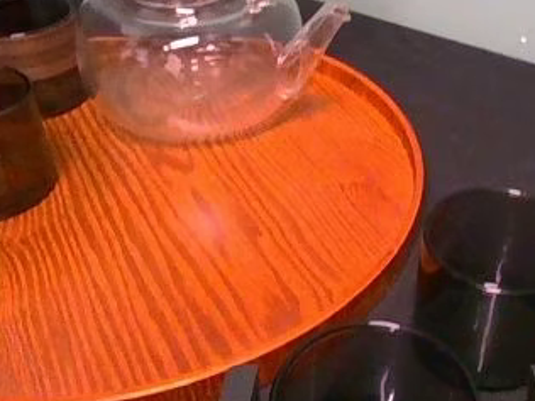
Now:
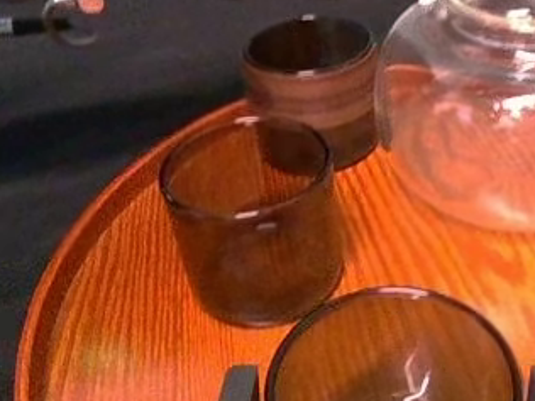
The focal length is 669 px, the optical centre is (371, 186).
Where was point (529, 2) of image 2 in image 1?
out of view
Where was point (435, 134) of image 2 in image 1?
[121, 74]
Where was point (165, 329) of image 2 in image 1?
out of view
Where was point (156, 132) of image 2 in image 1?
out of view
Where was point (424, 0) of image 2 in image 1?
out of view
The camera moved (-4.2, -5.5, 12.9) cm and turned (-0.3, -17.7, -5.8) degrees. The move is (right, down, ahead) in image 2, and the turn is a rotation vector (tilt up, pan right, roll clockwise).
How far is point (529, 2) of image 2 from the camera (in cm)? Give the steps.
Same point in image 1: out of view, so can't triangulate
Depth ≈ 27.8 cm
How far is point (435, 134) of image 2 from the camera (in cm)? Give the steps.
Same point in image 1: (121, 74)
Lens distortion: small
With the camera's turn undone = (121, 74) rotated by (0.3, 17.7, 5.8) degrees = (350, 64)
Disparity in x = 350 − 435 = -85 px
Pixels from centre = 350 − 371 = -21 px
Depth = (focal length × move right − pixels from centre × move ahead) / disparity = (669 × (-4.2) − (-21) × 12.9) / (-85) = (-2809.8 − (-270.9)) / (-85) = -2538.9 / (-85) = 29.9 cm
